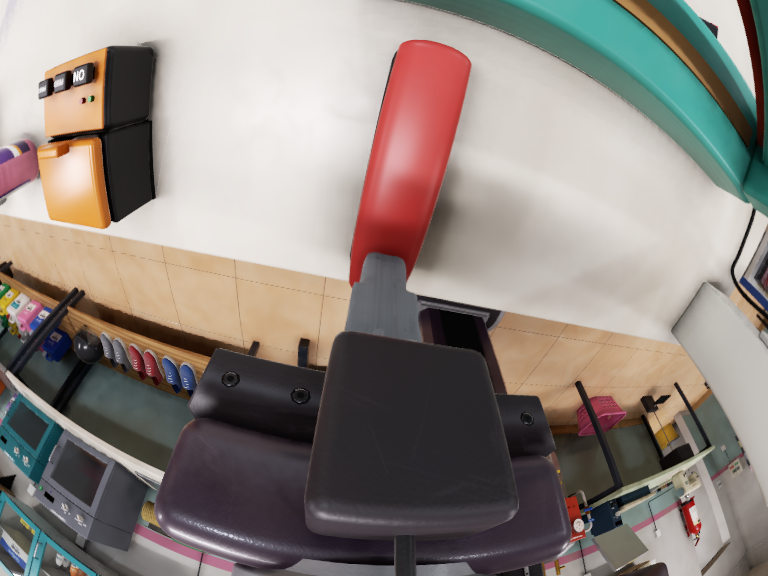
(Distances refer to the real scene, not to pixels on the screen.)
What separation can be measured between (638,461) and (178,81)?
3505mm

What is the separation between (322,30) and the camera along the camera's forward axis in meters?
0.120

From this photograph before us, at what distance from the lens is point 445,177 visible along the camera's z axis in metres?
0.171

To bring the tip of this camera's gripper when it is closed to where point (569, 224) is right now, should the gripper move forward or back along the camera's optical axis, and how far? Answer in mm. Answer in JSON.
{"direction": "forward", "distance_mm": 26}

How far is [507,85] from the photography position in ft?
0.444

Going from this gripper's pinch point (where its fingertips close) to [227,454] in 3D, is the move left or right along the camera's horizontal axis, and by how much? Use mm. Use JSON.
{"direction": "left", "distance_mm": 30}

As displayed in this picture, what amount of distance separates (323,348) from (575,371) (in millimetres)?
1580

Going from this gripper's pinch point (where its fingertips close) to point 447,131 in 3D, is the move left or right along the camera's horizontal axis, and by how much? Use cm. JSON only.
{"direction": "right", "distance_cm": 2.9}

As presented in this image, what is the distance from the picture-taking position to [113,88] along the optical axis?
93 millimetres

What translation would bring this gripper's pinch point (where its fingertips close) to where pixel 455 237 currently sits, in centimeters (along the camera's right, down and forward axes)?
(5.0, -2.8, 3.7)

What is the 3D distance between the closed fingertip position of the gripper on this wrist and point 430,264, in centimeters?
6.1

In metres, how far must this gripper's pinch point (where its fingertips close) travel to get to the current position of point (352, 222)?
0.052

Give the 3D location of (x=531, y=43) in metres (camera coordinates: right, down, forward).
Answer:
(0.086, -0.142, 0.117)

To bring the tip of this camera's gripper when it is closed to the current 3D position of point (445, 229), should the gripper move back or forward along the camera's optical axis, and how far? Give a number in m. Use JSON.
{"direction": "forward", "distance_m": 0.034}

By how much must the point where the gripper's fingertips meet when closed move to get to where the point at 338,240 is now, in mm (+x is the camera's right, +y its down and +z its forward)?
(-29, -26, 40)

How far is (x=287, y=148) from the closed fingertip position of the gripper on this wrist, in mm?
97

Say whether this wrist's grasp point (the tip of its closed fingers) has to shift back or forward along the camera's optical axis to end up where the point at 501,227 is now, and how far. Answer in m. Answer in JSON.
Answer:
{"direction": "forward", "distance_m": 0.031}

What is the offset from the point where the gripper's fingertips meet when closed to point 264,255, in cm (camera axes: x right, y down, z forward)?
(-8.5, -1.8, 4.7)

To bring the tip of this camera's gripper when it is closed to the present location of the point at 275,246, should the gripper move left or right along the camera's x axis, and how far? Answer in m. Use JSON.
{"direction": "left", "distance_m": 0.075}

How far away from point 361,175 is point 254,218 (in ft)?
0.261
